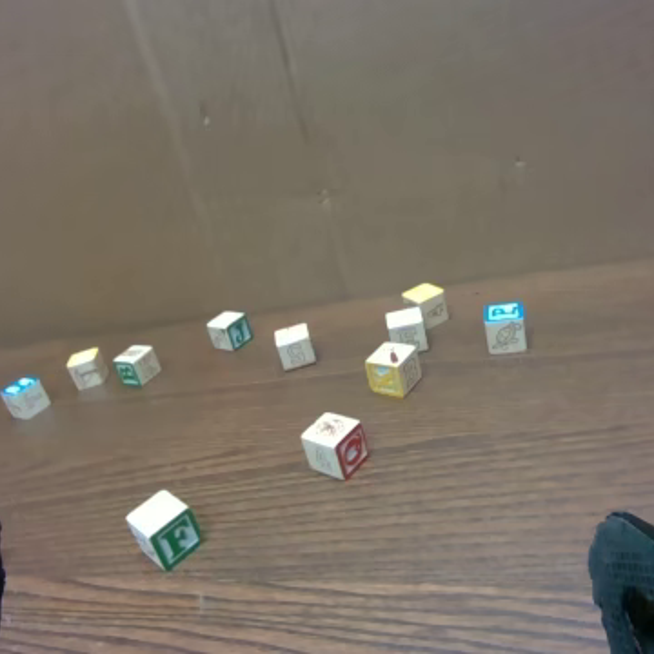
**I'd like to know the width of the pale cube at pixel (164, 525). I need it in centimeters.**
approximately 4 centimetres

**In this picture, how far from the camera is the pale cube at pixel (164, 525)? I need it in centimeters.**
approximately 35 centimetres

